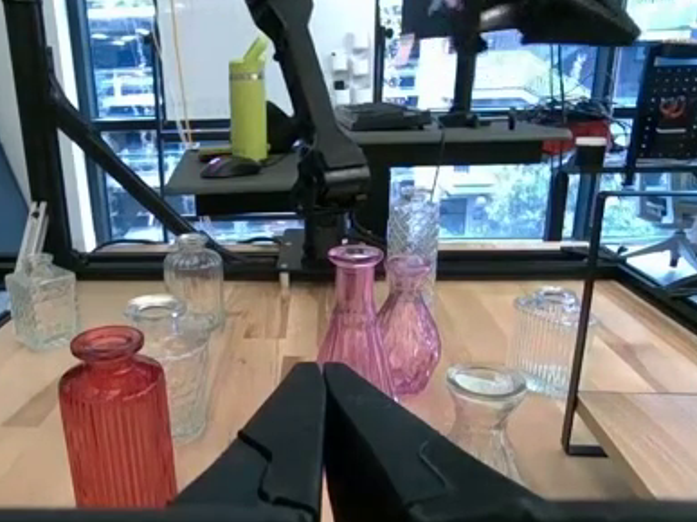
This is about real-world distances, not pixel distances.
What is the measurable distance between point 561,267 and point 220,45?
2713mm

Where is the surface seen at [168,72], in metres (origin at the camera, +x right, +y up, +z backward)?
(-1.031, 1.077, -3.281)

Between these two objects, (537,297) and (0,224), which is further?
(0,224)

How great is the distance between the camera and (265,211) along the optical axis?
1050 mm

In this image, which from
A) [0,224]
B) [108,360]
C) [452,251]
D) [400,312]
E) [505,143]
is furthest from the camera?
[0,224]

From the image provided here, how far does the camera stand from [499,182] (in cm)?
290.7

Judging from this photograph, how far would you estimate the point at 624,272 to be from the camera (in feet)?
2.586

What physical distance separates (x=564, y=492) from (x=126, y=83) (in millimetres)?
3524

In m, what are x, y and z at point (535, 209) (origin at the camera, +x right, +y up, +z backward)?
(0.867, 0.238, -2.902)

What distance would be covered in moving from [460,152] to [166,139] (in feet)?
8.616

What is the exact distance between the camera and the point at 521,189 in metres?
2.894

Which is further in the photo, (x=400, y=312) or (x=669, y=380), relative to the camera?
(x=669, y=380)

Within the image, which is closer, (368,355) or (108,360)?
(108,360)

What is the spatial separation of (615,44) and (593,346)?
273 mm

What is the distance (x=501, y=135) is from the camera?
121.0 centimetres

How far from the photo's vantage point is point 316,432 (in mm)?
74

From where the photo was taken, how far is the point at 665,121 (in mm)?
2447

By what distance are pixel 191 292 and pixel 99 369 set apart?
200mm

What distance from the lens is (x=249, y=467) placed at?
0.210 ft

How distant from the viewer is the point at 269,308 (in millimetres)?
669

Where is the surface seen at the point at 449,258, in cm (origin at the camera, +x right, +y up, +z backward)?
(13.6, 0.3, -83.4)

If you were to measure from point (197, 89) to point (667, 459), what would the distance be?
316.1 centimetres

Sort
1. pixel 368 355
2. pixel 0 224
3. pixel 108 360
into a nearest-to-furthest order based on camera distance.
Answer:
pixel 108 360 < pixel 368 355 < pixel 0 224
